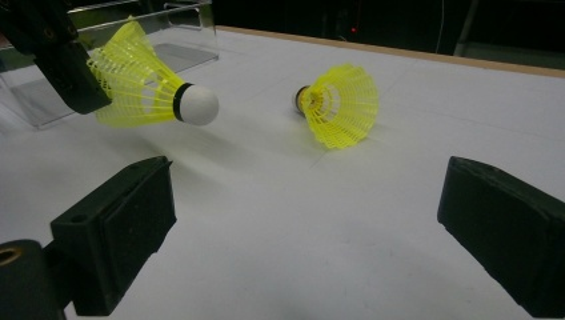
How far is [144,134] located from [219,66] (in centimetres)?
17.9

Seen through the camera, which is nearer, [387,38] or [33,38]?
[33,38]

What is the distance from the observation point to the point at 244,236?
0.17 metres

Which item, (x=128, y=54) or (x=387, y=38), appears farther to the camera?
(x=387, y=38)

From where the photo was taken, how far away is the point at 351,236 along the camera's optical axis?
0.546 feet

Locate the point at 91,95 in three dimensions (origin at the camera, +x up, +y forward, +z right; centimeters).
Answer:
(4.1, 18.1, -12.0)

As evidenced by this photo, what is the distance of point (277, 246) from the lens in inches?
6.43

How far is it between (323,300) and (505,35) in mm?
1634

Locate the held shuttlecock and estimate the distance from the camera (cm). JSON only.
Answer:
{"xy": [143, 76], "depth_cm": 19.3}

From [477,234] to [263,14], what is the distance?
1.77m

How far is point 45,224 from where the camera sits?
182 mm

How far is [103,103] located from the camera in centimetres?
18.8

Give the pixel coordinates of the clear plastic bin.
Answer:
(40, 100)

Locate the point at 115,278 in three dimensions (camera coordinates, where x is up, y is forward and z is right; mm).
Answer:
(-27, 65, -38)

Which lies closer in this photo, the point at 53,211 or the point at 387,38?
the point at 53,211

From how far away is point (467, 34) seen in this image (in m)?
1.34

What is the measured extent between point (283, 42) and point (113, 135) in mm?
325

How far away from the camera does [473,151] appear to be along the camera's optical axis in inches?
8.89

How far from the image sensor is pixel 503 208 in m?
0.07
